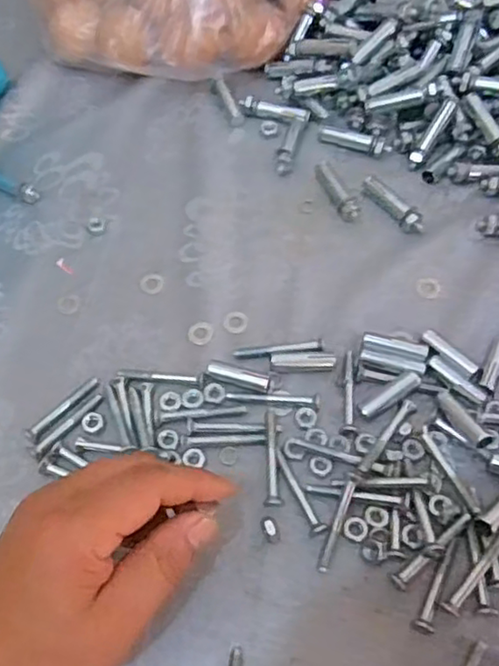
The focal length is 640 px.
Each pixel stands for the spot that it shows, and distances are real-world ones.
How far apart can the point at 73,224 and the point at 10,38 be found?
0.223 m

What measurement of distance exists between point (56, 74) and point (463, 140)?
1.078 ft

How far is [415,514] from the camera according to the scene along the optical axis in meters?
0.352

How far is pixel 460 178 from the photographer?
47.6 cm

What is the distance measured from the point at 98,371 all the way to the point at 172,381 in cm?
4.8

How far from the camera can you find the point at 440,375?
396mm

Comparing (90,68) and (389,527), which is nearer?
(389,527)

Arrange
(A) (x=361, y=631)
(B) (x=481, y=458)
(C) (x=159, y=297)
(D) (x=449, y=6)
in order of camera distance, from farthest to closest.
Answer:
(D) (x=449, y=6) → (C) (x=159, y=297) → (B) (x=481, y=458) → (A) (x=361, y=631)

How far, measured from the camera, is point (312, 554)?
0.342 m

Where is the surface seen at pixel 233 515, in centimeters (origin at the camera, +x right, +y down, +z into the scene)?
(-1.0, 10.3, 35.4)

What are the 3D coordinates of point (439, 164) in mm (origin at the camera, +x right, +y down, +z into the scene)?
(134, -119, 481)

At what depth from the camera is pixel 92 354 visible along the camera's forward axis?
15.98 inches

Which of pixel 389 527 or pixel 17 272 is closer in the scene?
pixel 389 527

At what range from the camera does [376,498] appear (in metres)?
0.354

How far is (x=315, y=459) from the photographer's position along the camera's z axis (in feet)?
1.216

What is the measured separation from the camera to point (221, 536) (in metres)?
0.348

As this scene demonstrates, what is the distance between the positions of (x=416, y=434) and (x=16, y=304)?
27.1 centimetres

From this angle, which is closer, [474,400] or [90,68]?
[474,400]

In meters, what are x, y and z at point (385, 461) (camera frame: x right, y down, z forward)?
(0.076, 0.073, 0.364)

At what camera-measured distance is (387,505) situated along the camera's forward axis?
0.357 m

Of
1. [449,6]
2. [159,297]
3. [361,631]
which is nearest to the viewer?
[361,631]

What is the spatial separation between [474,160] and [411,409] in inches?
8.14

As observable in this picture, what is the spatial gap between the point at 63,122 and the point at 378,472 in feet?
1.195
